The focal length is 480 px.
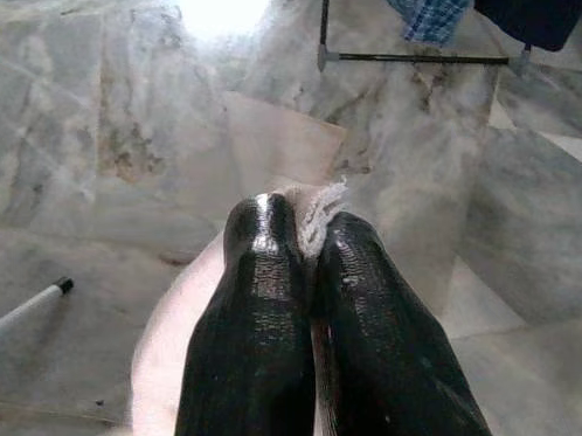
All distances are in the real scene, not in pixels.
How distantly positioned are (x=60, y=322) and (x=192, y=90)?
2.099ft

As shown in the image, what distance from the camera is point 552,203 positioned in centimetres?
103.2

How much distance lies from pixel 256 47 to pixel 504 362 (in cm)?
97.9

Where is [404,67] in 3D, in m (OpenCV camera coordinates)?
(0.313, -0.415, 1.291)

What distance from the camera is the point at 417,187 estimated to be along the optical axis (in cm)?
103.0

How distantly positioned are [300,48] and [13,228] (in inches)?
34.05

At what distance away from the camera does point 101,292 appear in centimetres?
83.4

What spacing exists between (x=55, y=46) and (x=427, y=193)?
1.054m

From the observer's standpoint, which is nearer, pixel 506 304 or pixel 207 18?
pixel 506 304

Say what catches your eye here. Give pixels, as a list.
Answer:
- pale cloth [165,358]

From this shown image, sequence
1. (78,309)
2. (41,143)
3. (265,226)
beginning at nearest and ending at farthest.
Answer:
(265,226), (78,309), (41,143)

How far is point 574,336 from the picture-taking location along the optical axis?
0.870m

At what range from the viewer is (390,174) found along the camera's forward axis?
1048 mm

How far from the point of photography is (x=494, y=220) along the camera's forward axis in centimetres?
99.4

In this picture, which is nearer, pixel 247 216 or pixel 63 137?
pixel 247 216

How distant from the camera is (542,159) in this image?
111.2 centimetres

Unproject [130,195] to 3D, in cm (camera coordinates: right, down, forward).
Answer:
(-33.1, -4.6, 95.8)

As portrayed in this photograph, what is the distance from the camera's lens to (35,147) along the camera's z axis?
1018mm
